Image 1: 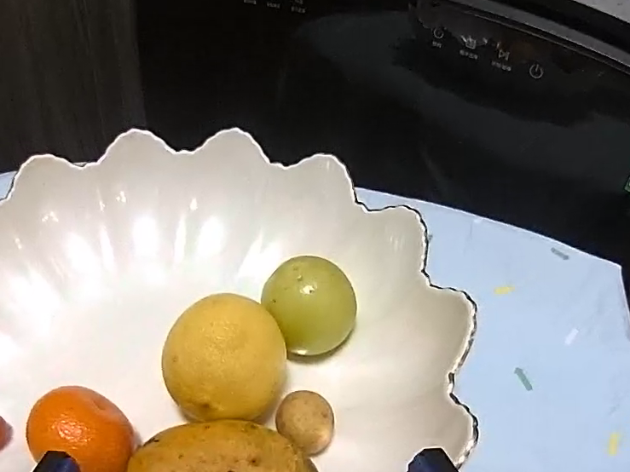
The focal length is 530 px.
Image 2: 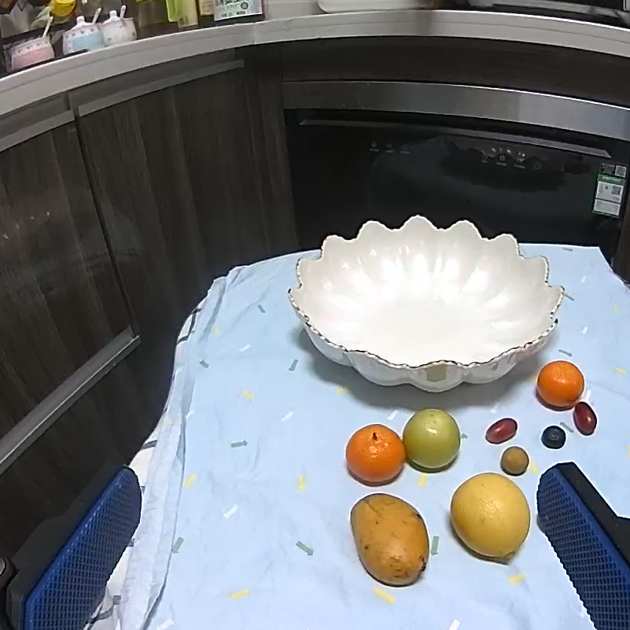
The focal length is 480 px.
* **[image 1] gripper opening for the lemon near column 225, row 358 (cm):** 5.3
